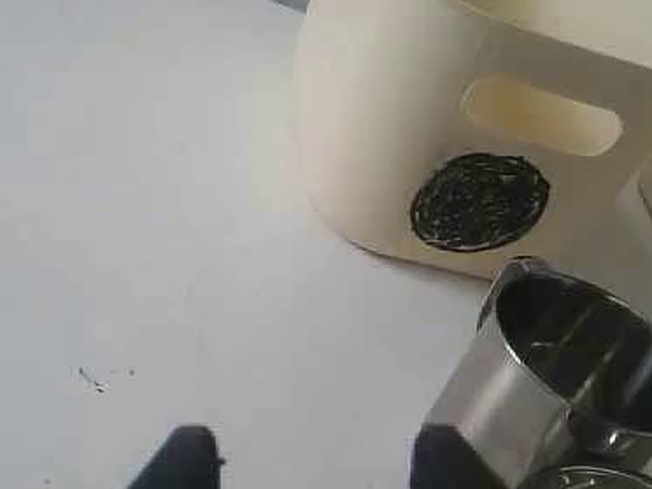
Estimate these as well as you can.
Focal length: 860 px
In camera coordinates, the spot at pixel column 262, row 346 has a depth of 36.2 centimetres.
Relative to the camera, the circle bin near column 482, row 106 sits at a depth of 41.2 centimetres.
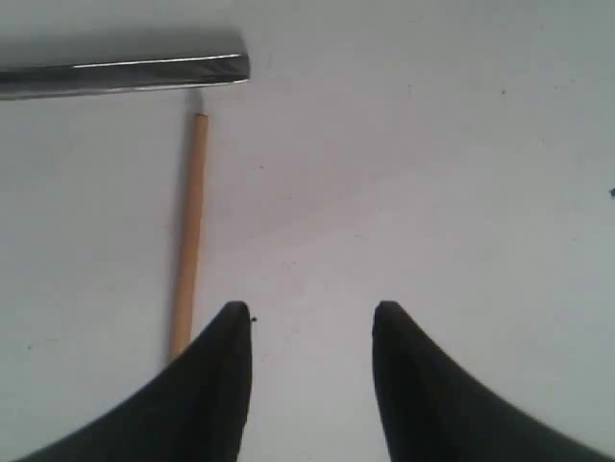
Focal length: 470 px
In camera coordinates, the spot at pixel column 37, row 58 has a depth of 16.3 centimetres.
Relative to the camera, the spot at pixel column 590, row 77 sits at a depth of 17.5 centimetres.
